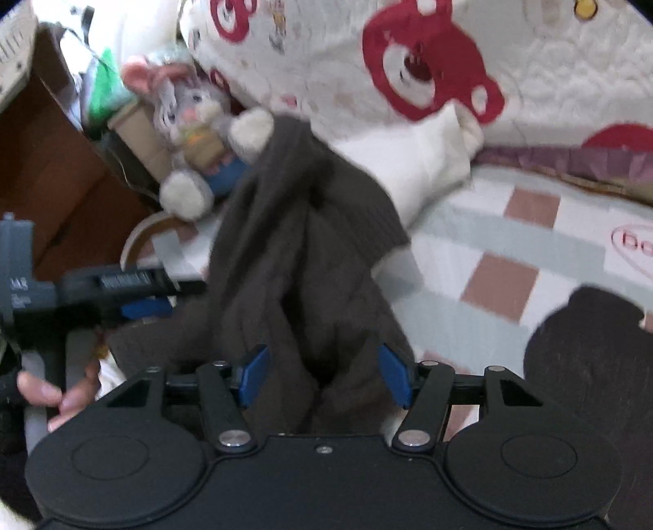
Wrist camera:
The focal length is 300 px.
Question: what is distance between the surface at (490,330) and the surface at (260,225)
In cm, please.
Answer: 23.5

Question: Give me the direct distance from the surface at (460,416) to the surface at (379,378). In cm, please.
Answer: 8.4

Question: i need the depth for the surface at (379,378)
In cm, please.
Answer: 21.7

Question: Compare the depth of the surface at (436,277) and the surface at (492,347). Which is farther?
Answer: surface at (436,277)

Question: Give the depth of the surface at (490,330) relative to the camera. In cm, please.
Answer: 25.3

Question: What's the distance between the surface at (343,91) and the surface at (436,277) in cm?
Answer: 41.6

Question: If you measured from the camera, how much farther would the surface at (343,91) be than the surface at (260,225) in cm?
Answer: 23.8

